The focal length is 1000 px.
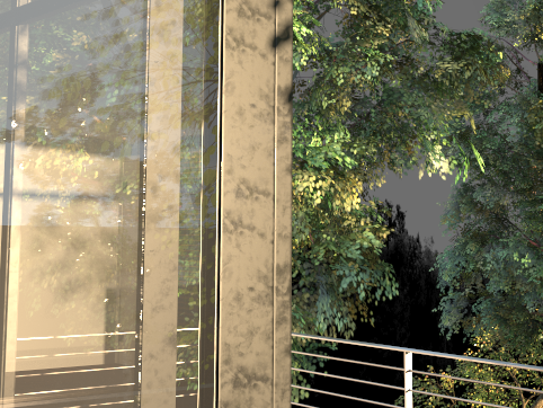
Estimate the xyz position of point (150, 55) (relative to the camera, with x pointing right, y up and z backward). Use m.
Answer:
(-0.25, 0.31, -2.06)

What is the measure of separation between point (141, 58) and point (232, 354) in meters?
0.66

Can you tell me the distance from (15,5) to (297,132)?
8.53 meters

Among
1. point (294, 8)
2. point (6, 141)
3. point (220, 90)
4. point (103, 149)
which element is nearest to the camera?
point (6, 141)

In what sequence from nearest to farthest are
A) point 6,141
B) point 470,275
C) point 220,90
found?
point 6,141 → point 220,90 → point 470,275

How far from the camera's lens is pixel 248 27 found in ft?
7.28

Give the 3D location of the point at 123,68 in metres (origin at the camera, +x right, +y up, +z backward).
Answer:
(-0.30, 0.28, -2.02)

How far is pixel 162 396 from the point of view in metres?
2.07

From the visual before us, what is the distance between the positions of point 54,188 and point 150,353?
0.40m

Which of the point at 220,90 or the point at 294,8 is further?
the point at 294,8

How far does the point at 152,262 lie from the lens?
2060mm

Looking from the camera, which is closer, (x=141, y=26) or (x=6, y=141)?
(x=6, y=141)

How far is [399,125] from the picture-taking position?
39.1 feet

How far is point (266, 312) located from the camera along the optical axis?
224cm

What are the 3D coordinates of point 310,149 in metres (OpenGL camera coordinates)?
(0.36, 0.52, -9.45)

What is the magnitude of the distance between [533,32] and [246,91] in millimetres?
13736

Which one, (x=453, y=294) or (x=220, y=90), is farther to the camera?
(x=453, y=294)

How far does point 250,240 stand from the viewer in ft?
7.27

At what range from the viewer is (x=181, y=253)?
2.11 metres

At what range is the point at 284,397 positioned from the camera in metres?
2.27

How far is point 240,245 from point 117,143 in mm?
373

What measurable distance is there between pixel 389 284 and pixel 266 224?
716 centimetres

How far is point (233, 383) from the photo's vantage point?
2.18m
